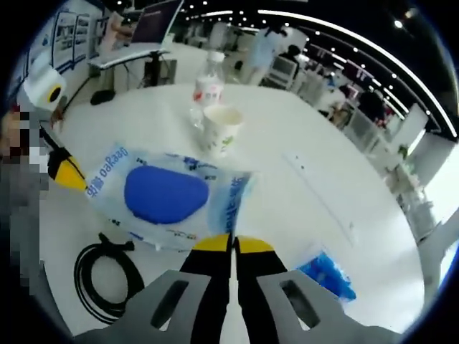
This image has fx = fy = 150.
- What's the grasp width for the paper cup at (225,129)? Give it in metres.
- About 0.059 metres.
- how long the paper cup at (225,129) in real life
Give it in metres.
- About 0.099 metres.
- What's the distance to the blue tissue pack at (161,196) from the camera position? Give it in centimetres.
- About 15.7 centimetres.
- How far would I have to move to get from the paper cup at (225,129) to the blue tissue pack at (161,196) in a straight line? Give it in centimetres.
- About 14.4 centimetres.
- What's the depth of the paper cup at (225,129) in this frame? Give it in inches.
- About 9.5 inches.
